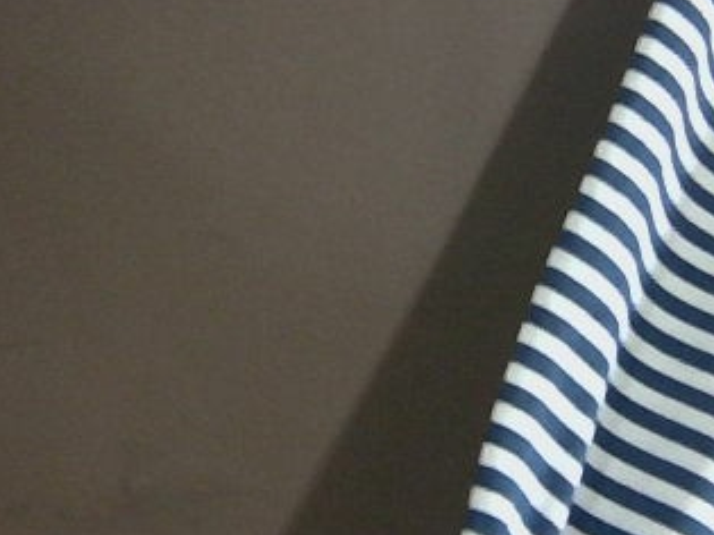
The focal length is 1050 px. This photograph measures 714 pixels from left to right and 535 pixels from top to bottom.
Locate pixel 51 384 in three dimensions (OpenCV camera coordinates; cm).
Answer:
(-5.2, 2.0, 18.3)

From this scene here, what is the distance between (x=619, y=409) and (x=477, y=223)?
0.041 m

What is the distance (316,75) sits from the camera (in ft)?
0.609

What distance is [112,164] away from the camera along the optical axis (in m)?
0.184

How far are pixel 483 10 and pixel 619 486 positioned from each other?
8.7 centimetres

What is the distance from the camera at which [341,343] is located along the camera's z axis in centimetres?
18.5

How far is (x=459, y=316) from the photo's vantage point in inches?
7.32

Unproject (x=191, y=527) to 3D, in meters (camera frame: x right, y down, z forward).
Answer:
(-0.028, 0.044, 0.184)

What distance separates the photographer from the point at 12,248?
0.601ft

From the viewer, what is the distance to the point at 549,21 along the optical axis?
0.187 meters

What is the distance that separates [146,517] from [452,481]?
53mm

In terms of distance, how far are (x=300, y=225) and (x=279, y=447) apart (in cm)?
3.8

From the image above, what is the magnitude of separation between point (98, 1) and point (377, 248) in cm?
6.5

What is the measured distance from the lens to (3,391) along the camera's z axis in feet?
0.600

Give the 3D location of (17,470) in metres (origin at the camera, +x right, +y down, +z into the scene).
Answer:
(-0.057, 0.034, 0.183)

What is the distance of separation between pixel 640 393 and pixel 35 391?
0.105 metres

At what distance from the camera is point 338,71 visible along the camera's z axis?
0.186m

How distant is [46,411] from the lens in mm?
183
